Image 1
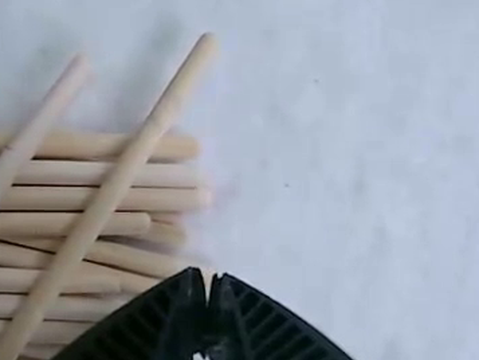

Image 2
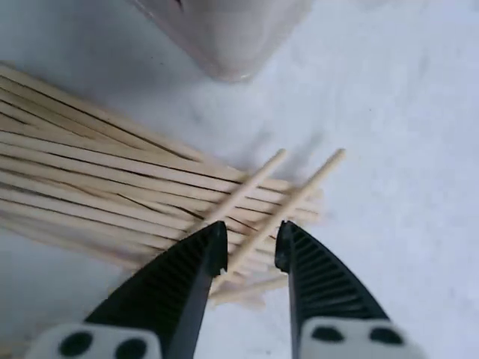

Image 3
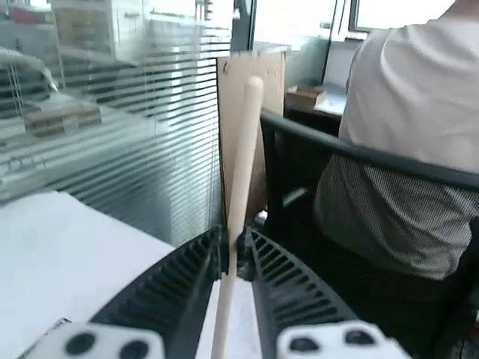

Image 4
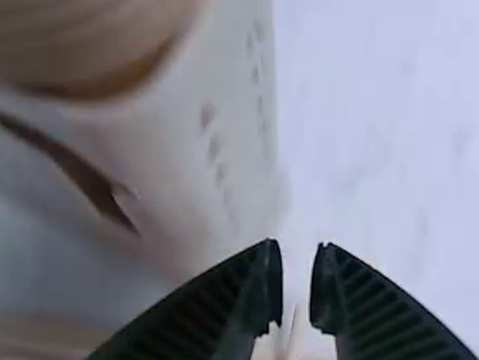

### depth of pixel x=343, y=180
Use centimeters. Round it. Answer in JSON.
{"value_cm": 30}

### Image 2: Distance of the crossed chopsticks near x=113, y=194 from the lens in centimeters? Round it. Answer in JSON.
{"value_cm": 18}

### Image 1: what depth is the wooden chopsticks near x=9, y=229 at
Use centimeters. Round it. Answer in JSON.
{"value_cm": 15}

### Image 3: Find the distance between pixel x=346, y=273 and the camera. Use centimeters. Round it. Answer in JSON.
{"value_cm": 74}

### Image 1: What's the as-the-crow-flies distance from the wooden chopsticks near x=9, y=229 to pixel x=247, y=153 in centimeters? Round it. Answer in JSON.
{"value_cm": 7}

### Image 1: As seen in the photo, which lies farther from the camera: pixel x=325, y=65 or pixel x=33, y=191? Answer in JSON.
{"value": "pixel x=325, y=65"}

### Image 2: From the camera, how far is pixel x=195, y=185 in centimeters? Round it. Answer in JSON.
{"value_cm": 18}

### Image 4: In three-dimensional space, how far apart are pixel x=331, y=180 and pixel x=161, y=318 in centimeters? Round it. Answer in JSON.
{"value_cm": 21}

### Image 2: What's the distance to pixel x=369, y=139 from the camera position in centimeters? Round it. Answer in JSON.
{"value_cm": 19}

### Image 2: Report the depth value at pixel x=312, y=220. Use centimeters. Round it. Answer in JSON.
{"value_cm": 19}

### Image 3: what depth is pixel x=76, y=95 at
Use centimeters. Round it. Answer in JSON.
{"value_cm": 66}

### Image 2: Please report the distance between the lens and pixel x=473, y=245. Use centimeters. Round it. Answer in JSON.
{"value_cm": 21}

